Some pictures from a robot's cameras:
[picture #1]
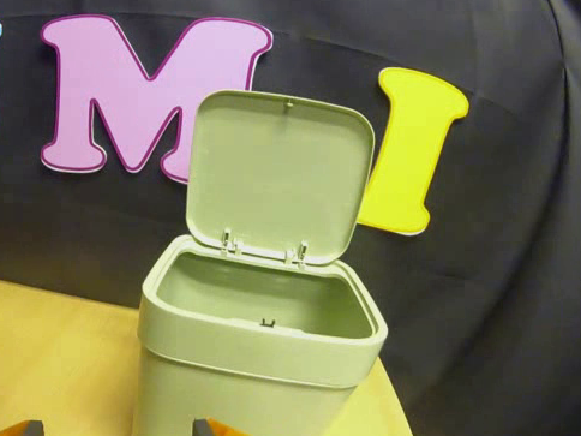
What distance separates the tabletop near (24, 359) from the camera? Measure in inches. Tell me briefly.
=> It's roughly 17 inches from the lens.
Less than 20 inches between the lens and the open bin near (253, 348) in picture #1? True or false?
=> True
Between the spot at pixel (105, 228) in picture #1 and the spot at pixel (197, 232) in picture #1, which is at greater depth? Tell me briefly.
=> Looks like the spot at pixel (105, 228) in picture #1.
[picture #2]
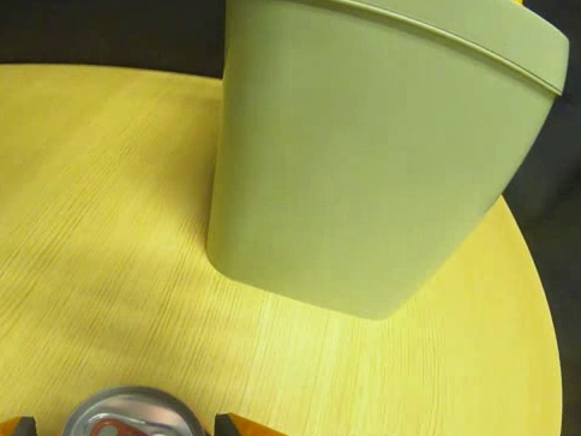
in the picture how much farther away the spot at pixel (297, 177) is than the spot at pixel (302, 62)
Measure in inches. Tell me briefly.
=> 2 inches farther.
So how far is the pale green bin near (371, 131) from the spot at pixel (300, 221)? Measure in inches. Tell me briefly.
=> 3 inches
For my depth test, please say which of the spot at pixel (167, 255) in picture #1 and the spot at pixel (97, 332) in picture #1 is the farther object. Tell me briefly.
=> I think the spot at pixel (97, 332) in picture #1.
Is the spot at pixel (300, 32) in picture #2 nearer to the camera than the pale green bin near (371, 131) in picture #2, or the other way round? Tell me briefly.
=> The spot at pixel (300, 32) in picture #2, I think.
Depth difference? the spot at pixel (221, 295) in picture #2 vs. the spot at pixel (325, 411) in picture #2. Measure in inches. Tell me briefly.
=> About 2 inches.
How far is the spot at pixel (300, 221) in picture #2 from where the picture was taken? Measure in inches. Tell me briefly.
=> The depth is 9 inches.
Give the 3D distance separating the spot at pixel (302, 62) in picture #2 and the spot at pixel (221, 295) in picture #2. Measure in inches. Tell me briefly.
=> approx 7 inches
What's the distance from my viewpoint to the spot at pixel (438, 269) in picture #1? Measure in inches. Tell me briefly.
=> Its depth is about 27 inches.
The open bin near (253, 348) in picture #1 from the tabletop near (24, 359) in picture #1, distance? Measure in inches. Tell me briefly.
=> approx 17 inches
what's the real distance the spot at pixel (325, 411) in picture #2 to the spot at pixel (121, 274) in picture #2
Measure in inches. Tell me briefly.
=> Close to 7 inches.
